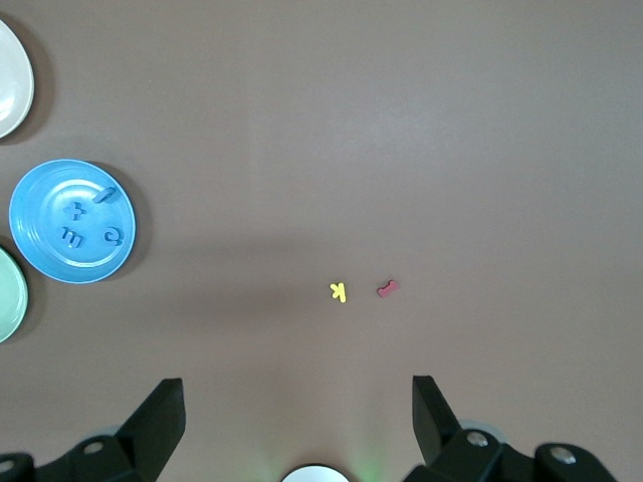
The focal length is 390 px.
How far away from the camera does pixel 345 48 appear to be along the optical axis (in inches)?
23.06

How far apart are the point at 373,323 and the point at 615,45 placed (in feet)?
1.865

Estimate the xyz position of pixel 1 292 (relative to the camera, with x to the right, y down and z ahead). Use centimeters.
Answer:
(-53.4, 8.3, 63.9)

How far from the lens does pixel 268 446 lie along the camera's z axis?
702 mm

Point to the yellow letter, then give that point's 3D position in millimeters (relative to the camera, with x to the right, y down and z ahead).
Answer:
[340, 292], at (27, 83, 646)

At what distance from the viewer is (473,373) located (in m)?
0.676

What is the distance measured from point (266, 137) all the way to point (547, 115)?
43.9cm

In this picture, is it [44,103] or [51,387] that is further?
[51,387]

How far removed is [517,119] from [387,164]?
0.702 ft

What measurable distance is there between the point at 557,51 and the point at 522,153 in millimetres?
156

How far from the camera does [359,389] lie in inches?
26.85

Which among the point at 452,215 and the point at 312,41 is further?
the point at 452,215

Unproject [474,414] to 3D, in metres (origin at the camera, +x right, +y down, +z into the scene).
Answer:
(0.270, 0.307, 0.690)

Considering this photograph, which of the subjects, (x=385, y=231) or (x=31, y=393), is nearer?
(x=385, y=231)

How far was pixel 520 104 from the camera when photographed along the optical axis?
599 mm

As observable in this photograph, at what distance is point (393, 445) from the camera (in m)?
0.702

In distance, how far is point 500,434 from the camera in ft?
2.286

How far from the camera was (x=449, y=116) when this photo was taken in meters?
0.602
